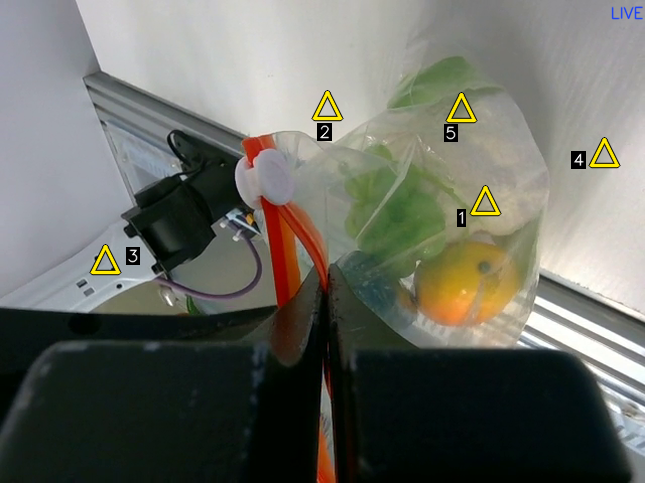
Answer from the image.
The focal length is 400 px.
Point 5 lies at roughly 272 millimeters from the camera.
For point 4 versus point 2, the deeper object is point 2.
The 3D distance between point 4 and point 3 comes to 440 millimeters.
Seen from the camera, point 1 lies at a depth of 270 millimeters.
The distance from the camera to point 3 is 393 millimeters.
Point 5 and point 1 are 69 millimeters apart.
